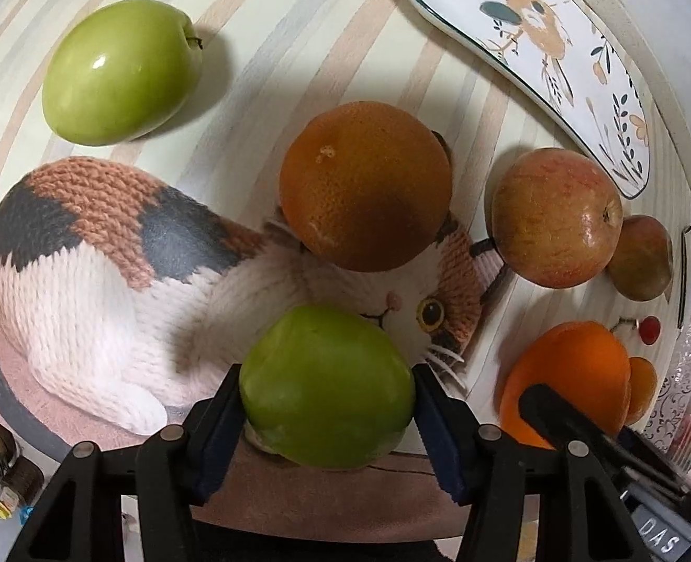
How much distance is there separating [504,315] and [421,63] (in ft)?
0.42

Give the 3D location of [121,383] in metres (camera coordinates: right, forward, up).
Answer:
(-0.087, 0.098, -0.040)

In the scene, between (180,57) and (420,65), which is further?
(420,65)

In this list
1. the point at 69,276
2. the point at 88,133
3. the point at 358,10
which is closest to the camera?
the point at 88,133

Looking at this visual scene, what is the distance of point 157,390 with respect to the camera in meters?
0.10

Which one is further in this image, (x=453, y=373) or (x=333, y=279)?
(x=453, y=373)

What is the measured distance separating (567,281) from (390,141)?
0.08 meters

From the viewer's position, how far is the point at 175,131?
0.311 ft

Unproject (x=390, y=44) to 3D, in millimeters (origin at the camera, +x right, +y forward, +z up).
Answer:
(22, 114, 105)

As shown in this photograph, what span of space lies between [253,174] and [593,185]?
0.405ft

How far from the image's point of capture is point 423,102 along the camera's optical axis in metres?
0.12

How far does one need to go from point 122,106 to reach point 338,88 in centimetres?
8.0

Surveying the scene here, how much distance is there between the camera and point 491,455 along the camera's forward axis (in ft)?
0.21

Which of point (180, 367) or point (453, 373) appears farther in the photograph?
point (453, 373)

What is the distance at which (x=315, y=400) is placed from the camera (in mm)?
83

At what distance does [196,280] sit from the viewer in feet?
0.34

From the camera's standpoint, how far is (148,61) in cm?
5.9

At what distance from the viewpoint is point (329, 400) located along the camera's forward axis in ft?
0.27

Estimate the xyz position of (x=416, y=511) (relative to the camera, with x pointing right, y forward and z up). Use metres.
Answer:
(0.043, 0.148, -0.133)

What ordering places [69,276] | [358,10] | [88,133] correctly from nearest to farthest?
[88,133] → [69,276] → [358,10]

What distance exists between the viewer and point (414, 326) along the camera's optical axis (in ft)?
0.43

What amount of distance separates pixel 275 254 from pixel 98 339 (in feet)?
0.25

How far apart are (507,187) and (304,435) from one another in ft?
0.37
